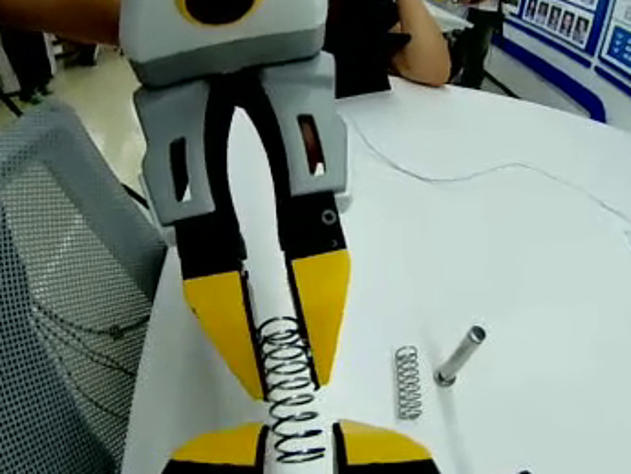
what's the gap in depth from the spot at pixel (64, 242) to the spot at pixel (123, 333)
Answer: About 4.1 cm.
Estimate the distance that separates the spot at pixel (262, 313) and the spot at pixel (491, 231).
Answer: My estimate is 26.1 cm.
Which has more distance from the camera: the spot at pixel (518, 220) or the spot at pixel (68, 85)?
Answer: The spot at pixel (68, 85), I'd say.
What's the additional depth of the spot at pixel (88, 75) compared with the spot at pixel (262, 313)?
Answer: Around 271.1 cm deeper.
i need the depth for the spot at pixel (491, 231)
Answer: About 38.9 cm from the camera.
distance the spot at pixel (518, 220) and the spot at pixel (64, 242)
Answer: Close to 45.6 cm.
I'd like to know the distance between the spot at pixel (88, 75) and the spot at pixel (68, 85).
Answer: I get 25.3 cm.
